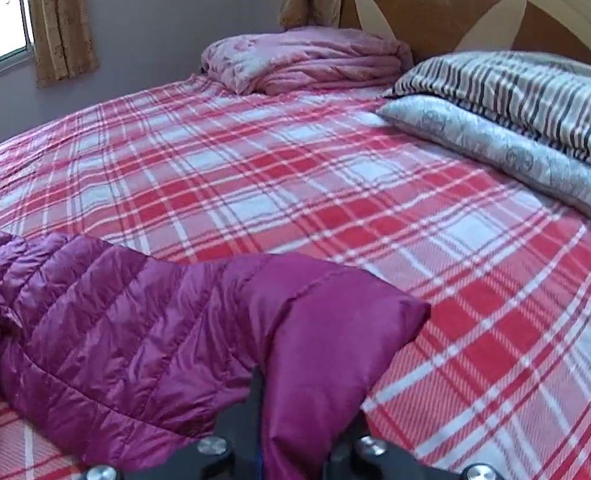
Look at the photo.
**Question:** Depth to point (x=1, y=137), please. In inches, please.
**Answer:** 60.1 in

**Question:** What's nearer the camera in this picture, point (x=349, y=51) or point (x=351, y=436)?
**Answer:** Point (x=351, y=436)

**Question:** Quick check: how far is point (x=1, y=137) from point (x=349, y=51) (inches)?
**Answer:** 77.4 in

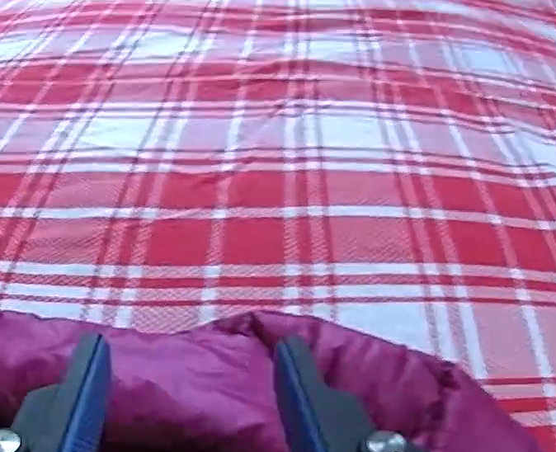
**Question:** Depth to point (x=293, y=166), please. In inches, please.
**Answer:** 12.2 in

**Question:** What's nearer the camera in this picture, point (x=354, y=137) or point (x=346, y=413)?
**Answer:** Point (x=346, y=413)

**Question:** Quick check: how far is point (x=346, y=413) from point (x=288, y=127) (inches)?
**Answer:** 10.8 in

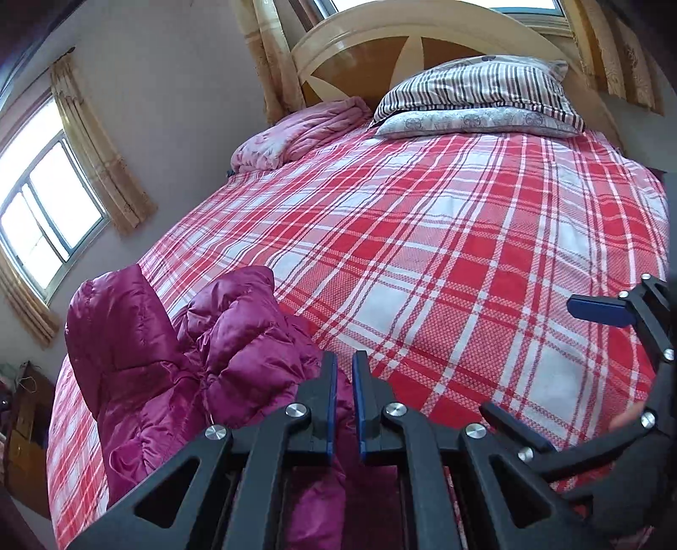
**Question:** Depth to point (x=325, y=457), please. In inches, please.
**Answer:** 2.5 in

**Question:** What's nearer the camera in this picture, point (x=201, y=191) or point (x=305, y=108)?
**Answer:** Point (x=305, y=108)

**Question:** Quick check: how far is point (x=159, y=107) from point (x=325, y=457) (inches)?
**Answer:** 94.1 in

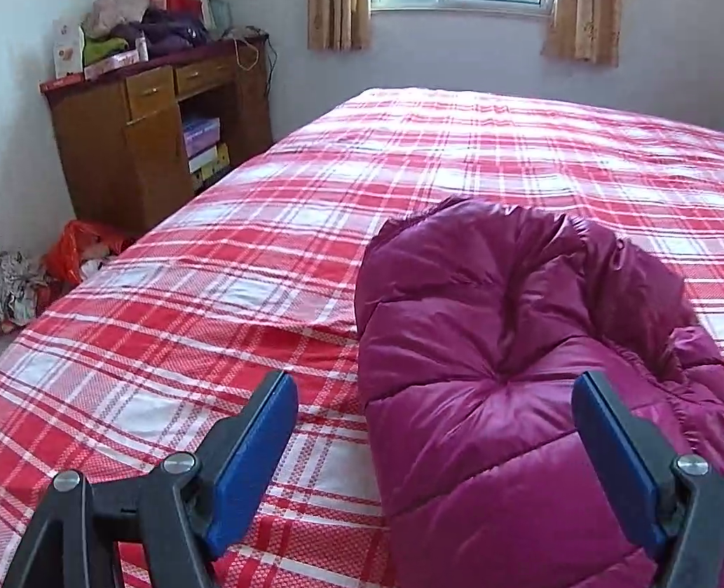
**Question:** Depth to point (x=457, y=432), please. In inches, please.
**Answer:** 6.6 in

**Question:** What's nearer the camera in this picture, point (x=413, y=311) or point (x=650, y=79)?
**Answer:** Point (x=413, y=311)

**Question:** Quick check: how far is point (x=704, y=434) from point (x=716, y=87) (inches)?
**Answer:** 94.1 in

